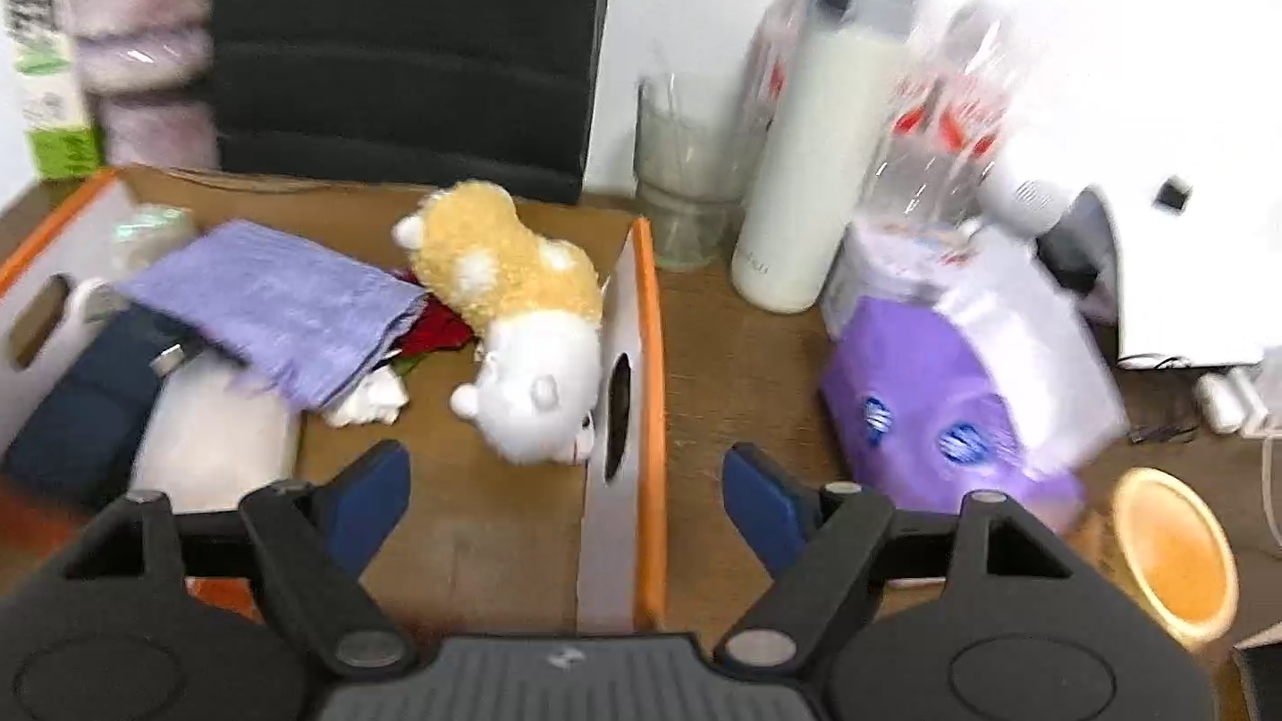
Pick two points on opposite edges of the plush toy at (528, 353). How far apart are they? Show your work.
True span ≈ 13.3 cm
Edges: (469, 181), (565, 461)
Span in the image = √((565 - 469)² + (461 - 181)²) = 296 px
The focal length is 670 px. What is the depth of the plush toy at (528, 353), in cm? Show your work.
Distance = focal length · true span / span in the image = 670 · 13.3 / 296 = 30.1 cm
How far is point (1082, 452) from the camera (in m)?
0.208
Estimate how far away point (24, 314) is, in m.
0.257
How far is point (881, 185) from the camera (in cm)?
43.6
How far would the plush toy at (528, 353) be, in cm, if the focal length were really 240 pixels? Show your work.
Distance = focal length · true span / span in the image = 240 · 13.3 / 296 = 10.8 cm
